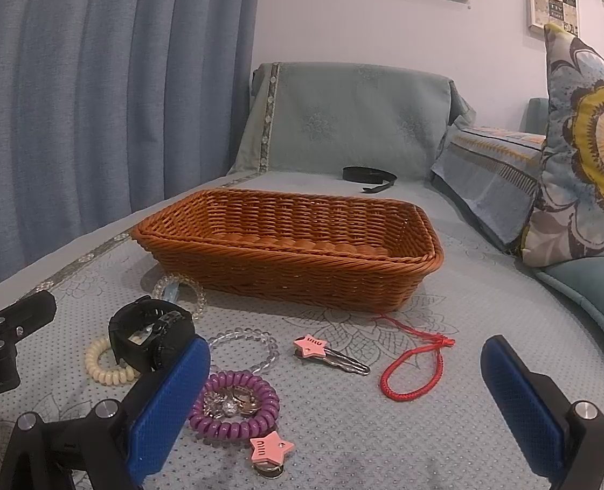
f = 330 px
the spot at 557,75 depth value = 32 centimeters
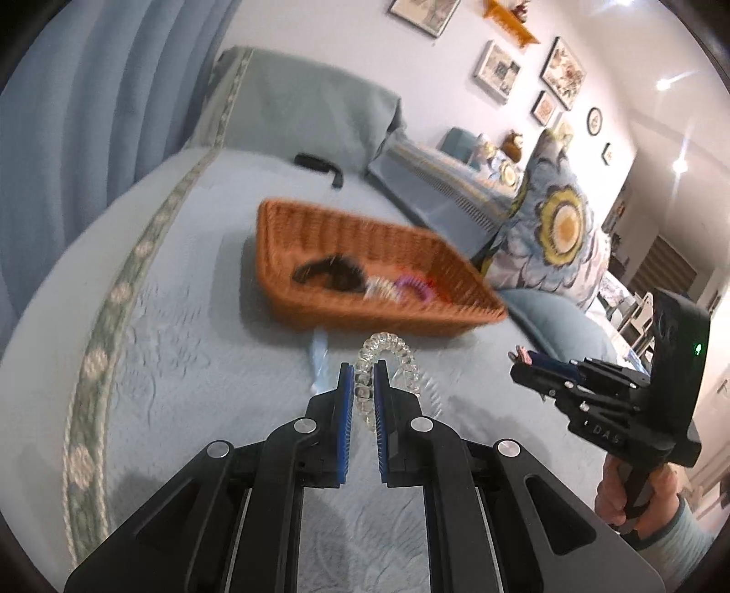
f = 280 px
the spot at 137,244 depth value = 25 centimeters
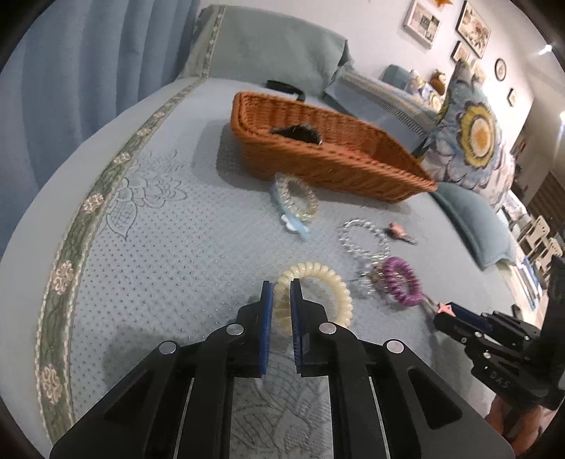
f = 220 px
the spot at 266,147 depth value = 18 centimeters
